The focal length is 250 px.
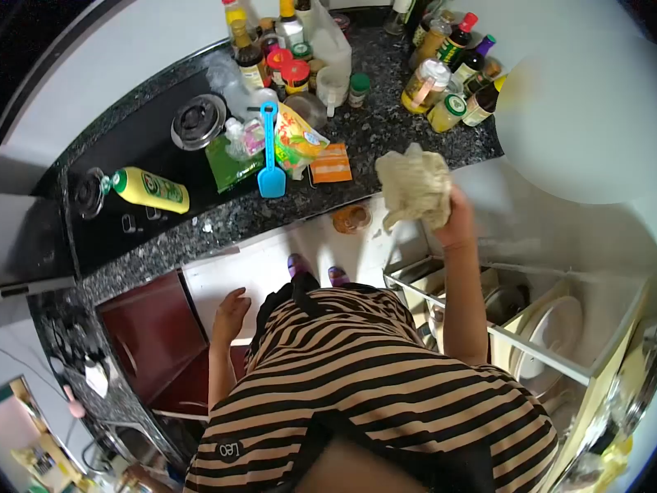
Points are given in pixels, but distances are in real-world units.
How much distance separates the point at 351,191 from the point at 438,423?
1.705 feet

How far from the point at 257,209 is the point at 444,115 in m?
0.527

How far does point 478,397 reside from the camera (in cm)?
16.8

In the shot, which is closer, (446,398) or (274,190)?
(446,398)

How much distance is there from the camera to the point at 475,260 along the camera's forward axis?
0.373 m

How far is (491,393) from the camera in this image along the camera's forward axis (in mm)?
169

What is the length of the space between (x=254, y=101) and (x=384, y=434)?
636 mm

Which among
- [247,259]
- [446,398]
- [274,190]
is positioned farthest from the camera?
[247,259]

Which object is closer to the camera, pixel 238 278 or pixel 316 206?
pixel 316 206

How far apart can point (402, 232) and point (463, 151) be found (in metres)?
0.826

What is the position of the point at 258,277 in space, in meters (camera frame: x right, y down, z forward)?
(-0.381, 0.171, 1.336)

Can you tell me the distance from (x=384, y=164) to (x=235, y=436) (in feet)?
1.574

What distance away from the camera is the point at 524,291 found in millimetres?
648

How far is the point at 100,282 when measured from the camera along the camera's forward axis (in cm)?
57.1

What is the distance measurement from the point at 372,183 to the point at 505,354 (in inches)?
20.47

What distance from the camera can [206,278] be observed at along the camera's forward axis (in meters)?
1.364

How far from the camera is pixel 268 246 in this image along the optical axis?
1.351m

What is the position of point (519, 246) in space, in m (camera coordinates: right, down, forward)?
(0.865, -0.006, 0.896)

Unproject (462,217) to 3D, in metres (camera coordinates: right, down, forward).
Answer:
(0.219, -0.047, 0.369)

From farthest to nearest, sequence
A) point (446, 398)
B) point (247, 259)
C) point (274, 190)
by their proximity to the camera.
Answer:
point (247, 259) → point (274, 190) → point (446, 398)

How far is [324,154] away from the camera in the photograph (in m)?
0.560

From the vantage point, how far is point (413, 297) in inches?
42.85
